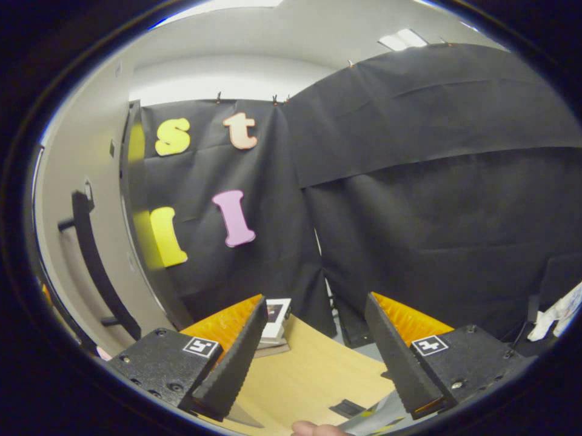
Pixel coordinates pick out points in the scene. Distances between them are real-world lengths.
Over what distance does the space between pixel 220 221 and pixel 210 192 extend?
0.550 feet

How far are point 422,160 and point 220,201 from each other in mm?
915

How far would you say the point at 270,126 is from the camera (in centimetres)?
104.8

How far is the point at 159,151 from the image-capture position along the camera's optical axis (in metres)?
0.755

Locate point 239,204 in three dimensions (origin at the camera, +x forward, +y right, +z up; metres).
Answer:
(0.936, -0.245, 0.075)

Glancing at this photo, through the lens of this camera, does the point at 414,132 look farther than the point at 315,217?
No

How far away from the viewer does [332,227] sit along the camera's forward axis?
1052mm

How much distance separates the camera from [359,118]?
817 mm

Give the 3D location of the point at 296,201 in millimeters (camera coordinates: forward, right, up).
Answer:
(1096, 28, 102)

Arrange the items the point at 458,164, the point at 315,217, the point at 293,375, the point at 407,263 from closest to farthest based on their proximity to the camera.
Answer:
the point at 293,375 → the point at 458,164 → the point at 407,263 → the point at 315,217

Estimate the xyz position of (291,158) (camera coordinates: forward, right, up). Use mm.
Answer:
(1108, -2, 388)

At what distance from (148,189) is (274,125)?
78.6 centimetres

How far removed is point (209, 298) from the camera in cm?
76.3

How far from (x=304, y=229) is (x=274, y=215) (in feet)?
0.634

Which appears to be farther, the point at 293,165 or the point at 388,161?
the point at 293,165

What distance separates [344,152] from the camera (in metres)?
0.916

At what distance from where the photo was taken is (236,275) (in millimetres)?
862

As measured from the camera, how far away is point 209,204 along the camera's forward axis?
2.875 ft

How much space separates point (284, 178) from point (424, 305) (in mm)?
1083

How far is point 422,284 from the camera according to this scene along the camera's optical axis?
76.6 centimetres

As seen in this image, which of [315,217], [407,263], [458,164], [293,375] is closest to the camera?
[293,375]

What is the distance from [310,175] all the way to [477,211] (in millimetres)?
857

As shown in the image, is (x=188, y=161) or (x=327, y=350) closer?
(x=327, y=350)
